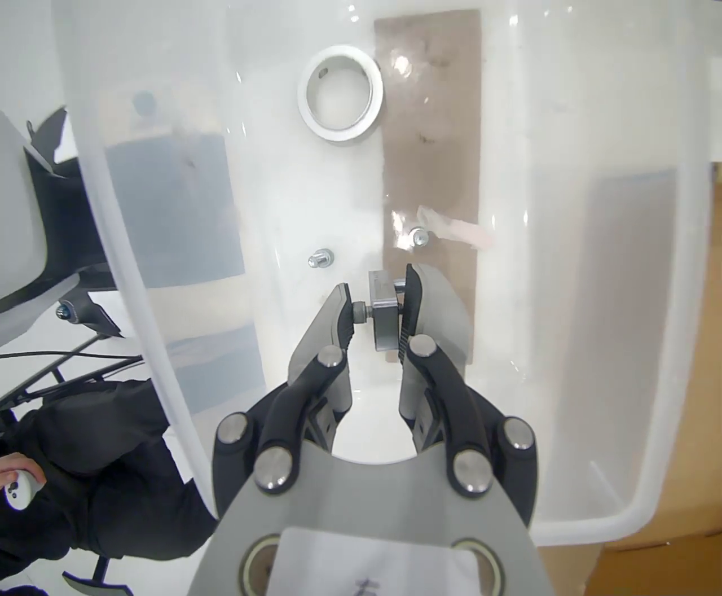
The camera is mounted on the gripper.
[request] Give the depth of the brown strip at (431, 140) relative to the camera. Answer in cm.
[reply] about 16.3 centimetres
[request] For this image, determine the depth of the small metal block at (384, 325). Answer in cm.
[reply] about 12.1 centimetres
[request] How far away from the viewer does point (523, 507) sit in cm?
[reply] about 5.7 centimetres
